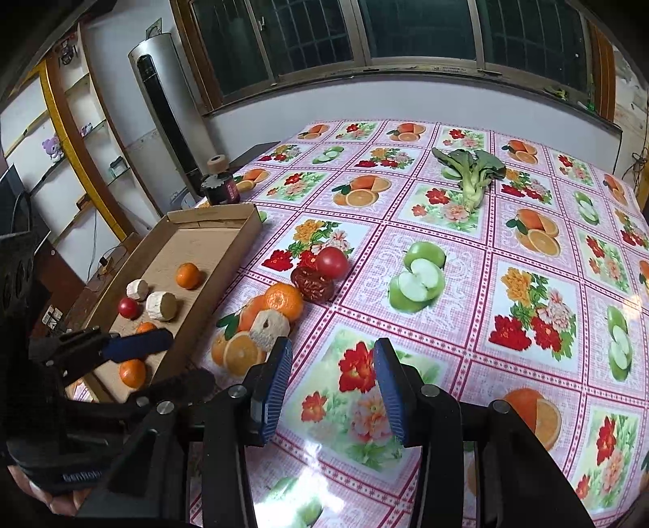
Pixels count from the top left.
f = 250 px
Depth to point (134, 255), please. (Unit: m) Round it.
approx. 0.31 metres
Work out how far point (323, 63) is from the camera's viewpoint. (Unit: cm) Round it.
approx. 110 centimetres
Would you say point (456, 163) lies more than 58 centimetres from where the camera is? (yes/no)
no
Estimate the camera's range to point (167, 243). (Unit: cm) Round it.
approx. 36 centimetres
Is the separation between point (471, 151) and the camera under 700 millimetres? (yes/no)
yes
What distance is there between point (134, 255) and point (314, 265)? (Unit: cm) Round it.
approx. 30 centimetres
